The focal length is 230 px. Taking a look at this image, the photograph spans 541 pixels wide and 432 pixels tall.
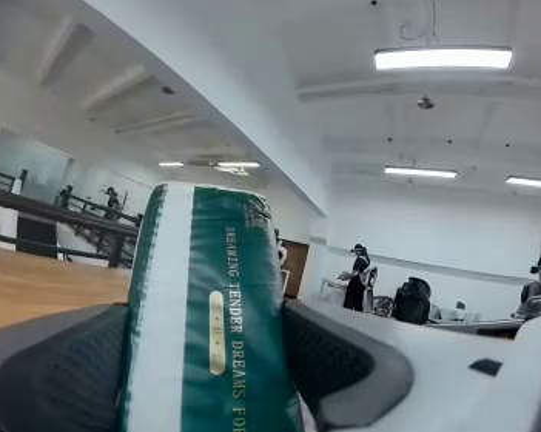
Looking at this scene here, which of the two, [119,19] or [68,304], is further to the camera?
[119,19]

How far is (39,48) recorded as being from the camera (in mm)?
2375

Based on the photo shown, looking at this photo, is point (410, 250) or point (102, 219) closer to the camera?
point (102, 219)

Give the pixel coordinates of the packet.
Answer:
(213, 327)

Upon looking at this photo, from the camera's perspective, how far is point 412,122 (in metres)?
3.611

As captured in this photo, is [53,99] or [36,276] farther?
[53,99]

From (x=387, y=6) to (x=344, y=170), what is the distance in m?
3.670

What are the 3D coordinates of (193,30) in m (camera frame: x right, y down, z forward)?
(-0.552, -1.536, 1.491)

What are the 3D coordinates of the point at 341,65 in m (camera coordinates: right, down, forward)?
(1.062, -1.990, 2.857)

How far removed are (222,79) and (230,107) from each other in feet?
0.887

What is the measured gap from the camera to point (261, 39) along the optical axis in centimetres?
238.3

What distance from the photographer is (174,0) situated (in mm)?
1269

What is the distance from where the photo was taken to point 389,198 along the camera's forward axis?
518.7 cm

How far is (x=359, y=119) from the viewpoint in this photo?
3.838 meters

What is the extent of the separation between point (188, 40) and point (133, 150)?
19.360 feet

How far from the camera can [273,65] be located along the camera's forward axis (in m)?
2.705

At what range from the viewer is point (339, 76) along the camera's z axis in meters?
3.053

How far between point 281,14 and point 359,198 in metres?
4.153
